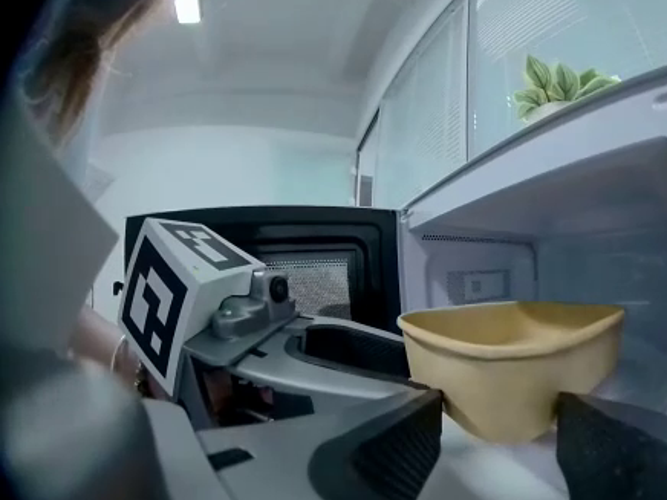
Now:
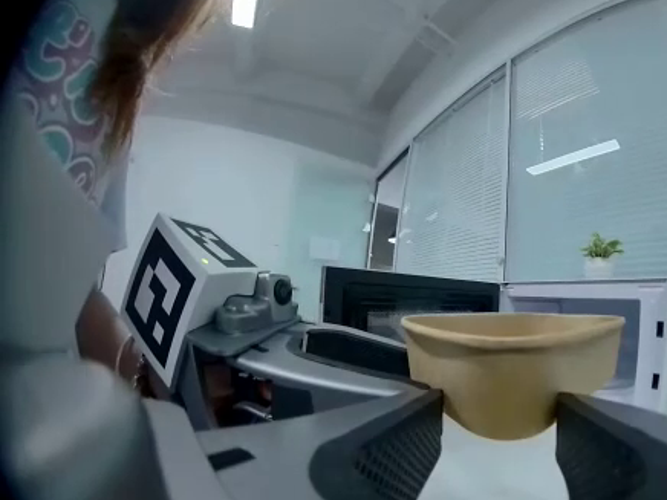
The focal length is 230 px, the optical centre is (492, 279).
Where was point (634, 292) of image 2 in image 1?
[639, 132]
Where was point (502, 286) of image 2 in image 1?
[401, 218]
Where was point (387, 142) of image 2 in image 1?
[364, 109]
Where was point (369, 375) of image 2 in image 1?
on the gripper
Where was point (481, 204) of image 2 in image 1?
[442, 144]
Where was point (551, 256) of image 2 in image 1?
hidden
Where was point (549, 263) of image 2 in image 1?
hidden
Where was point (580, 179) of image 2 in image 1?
hidden
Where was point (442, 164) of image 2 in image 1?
[408, 114]
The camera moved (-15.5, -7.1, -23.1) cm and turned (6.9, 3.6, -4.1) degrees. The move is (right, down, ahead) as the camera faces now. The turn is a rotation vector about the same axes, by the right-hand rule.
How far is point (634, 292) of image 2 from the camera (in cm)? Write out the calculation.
Match in image 1: (639, 132)
Lens distortion: too large to triangulate
Depth by eye ≈ 32.4 cm
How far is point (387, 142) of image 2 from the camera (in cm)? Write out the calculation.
Match in image 1: (364, 109)
Lens distortion: too large to triangulate
Depth by eye ≈ 224.1 cm
